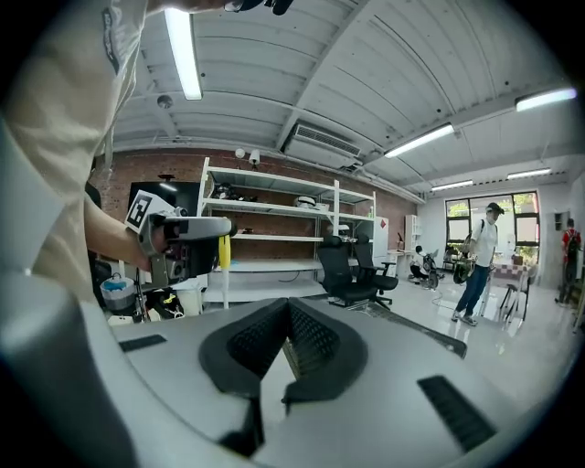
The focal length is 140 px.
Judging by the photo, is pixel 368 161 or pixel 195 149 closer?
pixel 195 149

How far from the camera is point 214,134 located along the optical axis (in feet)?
7.21

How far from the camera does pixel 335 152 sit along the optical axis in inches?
90.25

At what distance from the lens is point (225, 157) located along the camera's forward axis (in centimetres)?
220.5

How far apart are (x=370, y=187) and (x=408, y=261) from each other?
7.648 ft

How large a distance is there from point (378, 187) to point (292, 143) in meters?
2.90

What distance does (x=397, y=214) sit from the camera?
3.83 metres

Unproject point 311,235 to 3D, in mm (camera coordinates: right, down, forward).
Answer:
(396, 81, 2760)

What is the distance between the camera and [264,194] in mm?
2419

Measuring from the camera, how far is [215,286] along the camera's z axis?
1941mm

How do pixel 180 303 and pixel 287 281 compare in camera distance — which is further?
pixel 287 281

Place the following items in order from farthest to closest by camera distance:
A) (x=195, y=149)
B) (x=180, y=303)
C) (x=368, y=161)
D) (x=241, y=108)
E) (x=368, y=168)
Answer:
(x=368, y=168), (x=368, y=161), (x=195, y=149), (x=241, y=108), (x=180, y=303)

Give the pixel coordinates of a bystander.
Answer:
(480,260)

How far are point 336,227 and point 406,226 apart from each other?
143.31 inches

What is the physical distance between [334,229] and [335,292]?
1.04m

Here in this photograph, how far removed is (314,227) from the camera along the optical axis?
9.155ft

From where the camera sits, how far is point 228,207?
6.773ft

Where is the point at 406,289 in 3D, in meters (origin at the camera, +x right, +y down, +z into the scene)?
(2.468, 1.250, 2.338)
